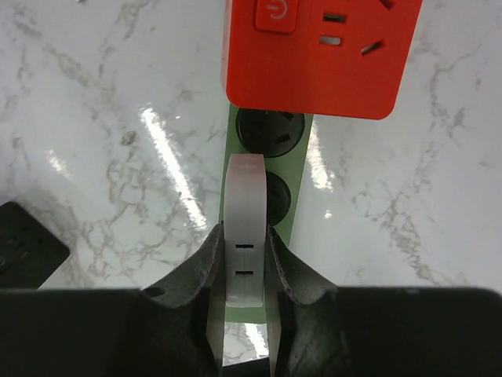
**Question:** If the red socket block seen at <322, 55> and the flat white plug seen at <245, 197> were swept rightward together in the camera's view, which of the red socket block seen at <322, 55> or the flat white plug seen at <245, 197> would be at the back, liable to be bumped from behind? Return JSON.
**Answer:** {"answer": "the flat white plug"}

**Question:** If this photo were mirrored by mistake, on which side of the red socket block seen at <322, 55> would the flat white plug seen at <245, 197> appear, left or right? Return JSON.
**Answer:** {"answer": "right"}

**Question:** Is it false that the red socket block seen at <322, 55> is closer to the camera than the green power strip seen at <287, 162>? Return JSON.
**Answer:** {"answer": "no"}

**Question:** Would a camera move just long enough to touch the red socket block seen at <322, 55> be too short to touch the green power strip seen at <287, 162>? Return JSON.
**Answer:** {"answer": "yes"}

**Question:** If the photo were read like a map with north at the top, which of the red socket block seen at <322, 55> or the green power strip seen at <287, 162> would be further south? Return JSON.
**Answer:** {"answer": "the green power strip"}

